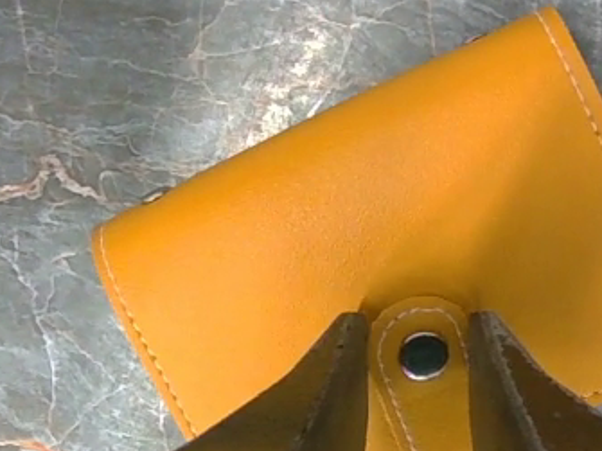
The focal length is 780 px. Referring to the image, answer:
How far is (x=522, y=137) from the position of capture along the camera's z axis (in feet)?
0.467

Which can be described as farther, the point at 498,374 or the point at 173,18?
the point at 173,18

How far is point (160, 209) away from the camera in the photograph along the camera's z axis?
0.531 ft

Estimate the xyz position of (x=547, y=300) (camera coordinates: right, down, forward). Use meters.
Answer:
(0.048, 0.015, 0.145)

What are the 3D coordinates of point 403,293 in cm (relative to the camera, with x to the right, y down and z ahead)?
(2.0, 1.3, 15.0)

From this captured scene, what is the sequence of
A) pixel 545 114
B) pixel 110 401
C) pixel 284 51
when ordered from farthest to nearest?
pixel 110 401 > pixel 284 51 > pixel 545 114

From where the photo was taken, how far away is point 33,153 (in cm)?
18.4

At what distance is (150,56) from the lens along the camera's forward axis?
0.174 metres

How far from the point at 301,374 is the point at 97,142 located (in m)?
0.091

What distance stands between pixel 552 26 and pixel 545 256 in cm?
4.4

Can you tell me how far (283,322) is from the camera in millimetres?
156

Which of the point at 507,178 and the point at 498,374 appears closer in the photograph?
the point at 498,374

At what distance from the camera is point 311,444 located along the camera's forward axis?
8.4 centimetres

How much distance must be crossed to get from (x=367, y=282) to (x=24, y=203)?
84 mm

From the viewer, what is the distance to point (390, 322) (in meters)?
0.147

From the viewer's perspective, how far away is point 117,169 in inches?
7.07

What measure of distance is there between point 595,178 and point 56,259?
120mm

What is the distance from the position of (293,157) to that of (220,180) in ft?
0.052

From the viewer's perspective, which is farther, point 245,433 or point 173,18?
point 173,18

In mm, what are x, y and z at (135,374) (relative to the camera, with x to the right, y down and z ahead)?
(-37, 34, 185)

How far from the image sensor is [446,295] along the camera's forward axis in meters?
0.148

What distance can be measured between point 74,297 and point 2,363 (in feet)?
0.083

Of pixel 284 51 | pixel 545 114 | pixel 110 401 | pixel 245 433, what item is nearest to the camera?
pixel 245 433
